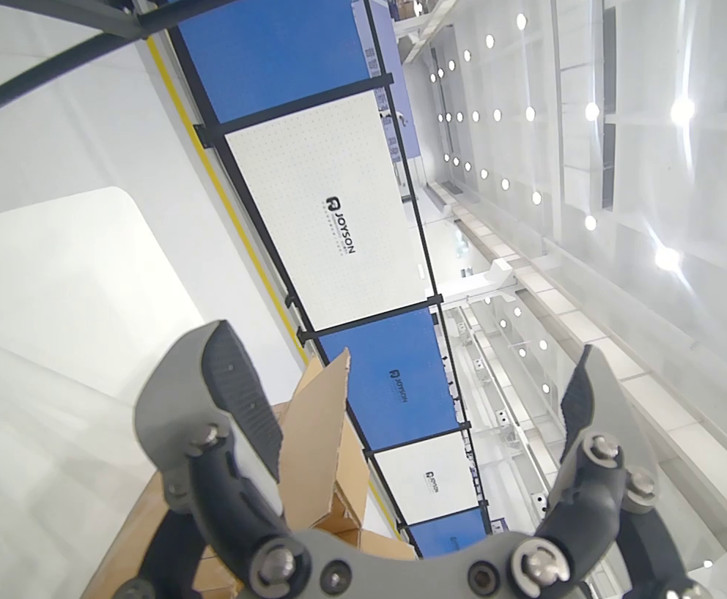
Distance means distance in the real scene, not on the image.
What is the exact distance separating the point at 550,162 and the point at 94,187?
10.877 m

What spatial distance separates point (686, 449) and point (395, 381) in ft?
24.335

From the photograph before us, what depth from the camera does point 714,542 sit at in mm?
5317

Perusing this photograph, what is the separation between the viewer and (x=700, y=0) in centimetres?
512.0

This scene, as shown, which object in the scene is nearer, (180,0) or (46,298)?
(46,298)

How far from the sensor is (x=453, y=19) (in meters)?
12.250

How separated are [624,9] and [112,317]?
10.473 m

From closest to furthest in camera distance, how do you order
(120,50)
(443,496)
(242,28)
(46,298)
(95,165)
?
(46,298)
(95,165)
(120,50)
(242,28)
(443,496)

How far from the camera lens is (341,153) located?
7.490 feet

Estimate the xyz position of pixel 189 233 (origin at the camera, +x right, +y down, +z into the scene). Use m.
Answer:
(-0.865, -0.329, 1.882)

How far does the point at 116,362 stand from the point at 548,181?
11747 millimetres

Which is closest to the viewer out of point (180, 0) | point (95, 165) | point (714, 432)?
point (180, 0)

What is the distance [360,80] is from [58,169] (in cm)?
154.4

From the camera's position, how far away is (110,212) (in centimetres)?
50.8

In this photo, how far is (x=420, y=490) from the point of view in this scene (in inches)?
148.53

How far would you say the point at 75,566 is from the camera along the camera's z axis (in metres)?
0.312

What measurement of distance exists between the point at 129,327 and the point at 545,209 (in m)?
11.845

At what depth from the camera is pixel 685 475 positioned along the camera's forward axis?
6098 millimetres

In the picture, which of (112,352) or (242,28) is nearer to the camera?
(112,352)

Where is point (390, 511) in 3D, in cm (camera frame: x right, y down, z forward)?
(30.9, 251.8, 391.8)

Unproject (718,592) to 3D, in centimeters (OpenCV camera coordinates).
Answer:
(648.0, 539.2, 466.2)

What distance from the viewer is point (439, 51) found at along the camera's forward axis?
1247.5 centimetres

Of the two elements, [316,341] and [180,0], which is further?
[316,341]
